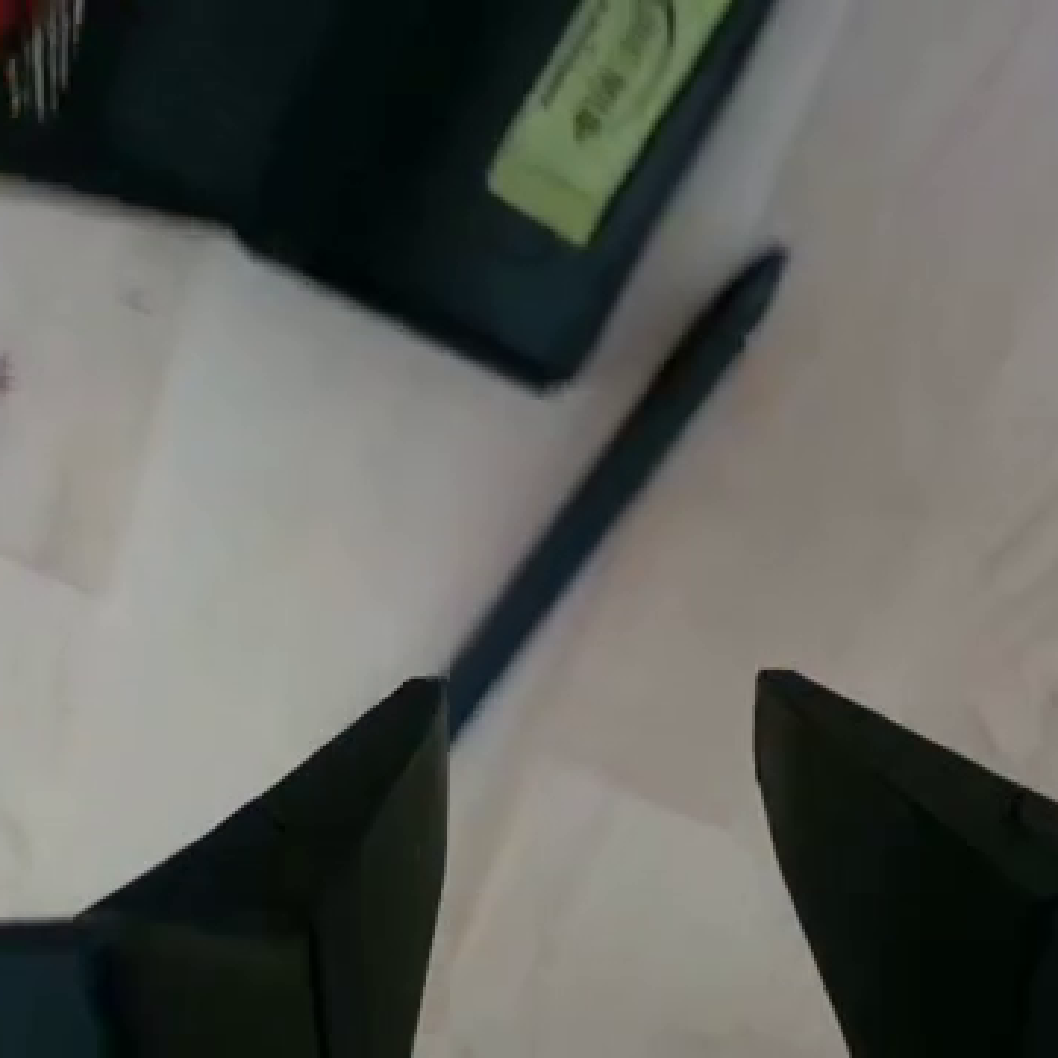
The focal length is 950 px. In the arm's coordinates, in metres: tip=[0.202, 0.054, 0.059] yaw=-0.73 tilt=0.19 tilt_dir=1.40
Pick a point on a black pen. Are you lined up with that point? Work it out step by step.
Black pen: pixel (609, 489)
Spot straight below the gripper: (598, 573)
Offset right in the picture: about 0.002 m
Offset up in the picture: about 0.016 m
Picture right, in the arm's axes = (cos(yaw), sin(yaw)) = (cos(-0.73), sin(-0.73)) = (0.745, -0.667)
Picture up, in the arm's axes = (-sin(yaw), cos(yaw)) = (0.667, 0.745)
Move = offset right * picture right + offset up * picture up = 0.002 * (0.745, -0.667) + 0.016 * (0.667, 0.745) = (0.012, 0.011) m
New position = tip + move = (0.202, 0.054) + (0.012, 0.011) = (0.214, 0.065) m
Distance to move = sqrt(0.012^2 + 0.011^2) = 0.016 m
Lined up (within 0.02 m)? 0.016 < 0.02, so yes
